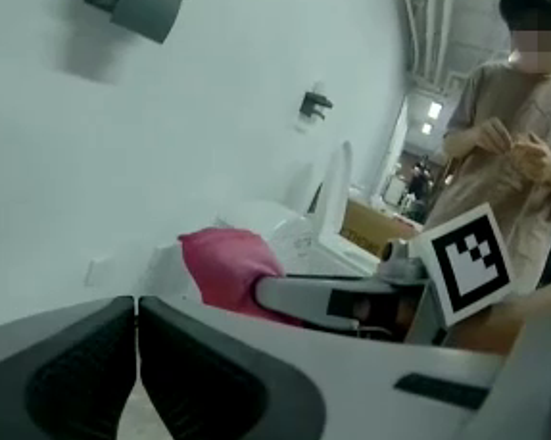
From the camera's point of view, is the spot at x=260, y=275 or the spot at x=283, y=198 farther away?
The spot at x=283, y=198 is further away.
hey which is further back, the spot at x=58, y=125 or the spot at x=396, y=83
The spot at x=396, y=83 is the farther one.
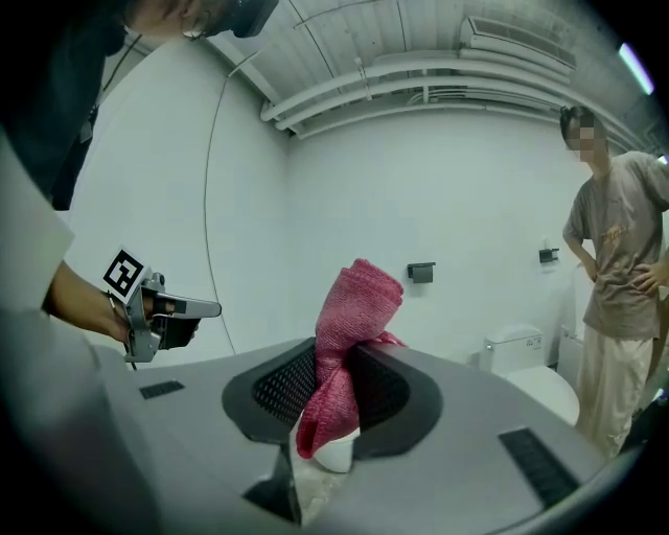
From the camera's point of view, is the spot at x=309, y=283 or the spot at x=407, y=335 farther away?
The spot at x=309, y=283 is further away.
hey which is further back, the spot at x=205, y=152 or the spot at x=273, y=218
The spot at x=273, y=218 is the farther one.
